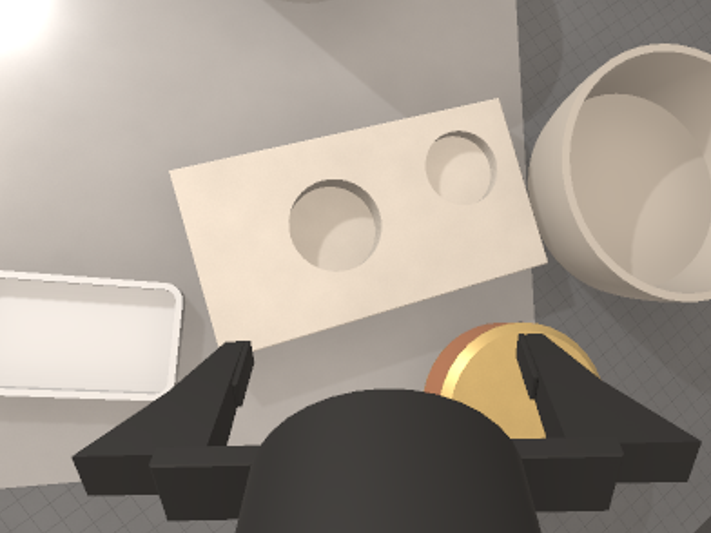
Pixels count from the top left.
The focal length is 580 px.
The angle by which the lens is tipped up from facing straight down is 11°.
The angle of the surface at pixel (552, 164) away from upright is 3°.
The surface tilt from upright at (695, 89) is 6°.
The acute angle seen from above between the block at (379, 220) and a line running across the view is 16°.
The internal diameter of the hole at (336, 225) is 4cm.
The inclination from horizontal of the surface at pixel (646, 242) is 0°.
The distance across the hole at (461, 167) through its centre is 4cm.
